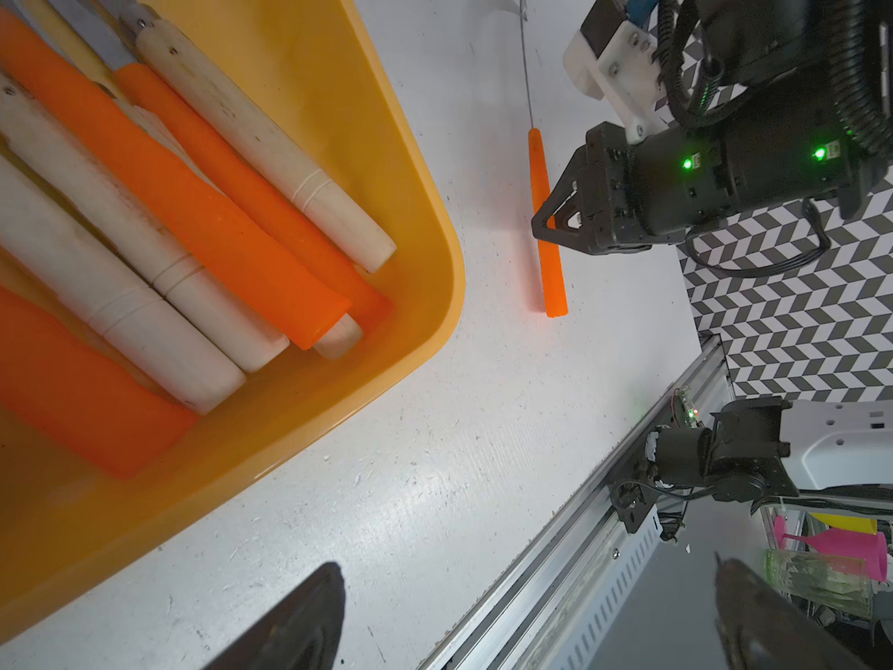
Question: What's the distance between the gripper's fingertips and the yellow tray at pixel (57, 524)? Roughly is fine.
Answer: 17cm.

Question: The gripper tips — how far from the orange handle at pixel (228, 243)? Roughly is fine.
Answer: 16cm.

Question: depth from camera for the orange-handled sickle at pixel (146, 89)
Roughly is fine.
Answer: 16cm.

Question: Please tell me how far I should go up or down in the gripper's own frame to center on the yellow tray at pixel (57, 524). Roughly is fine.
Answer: 3cm down.

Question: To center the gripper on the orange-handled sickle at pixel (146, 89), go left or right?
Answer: Left.

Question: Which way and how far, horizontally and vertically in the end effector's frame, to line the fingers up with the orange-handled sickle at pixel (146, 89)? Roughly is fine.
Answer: 15cm left, 11cm up.

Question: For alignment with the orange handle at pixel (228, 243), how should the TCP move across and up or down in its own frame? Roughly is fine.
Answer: 11cm left, 6cm up.

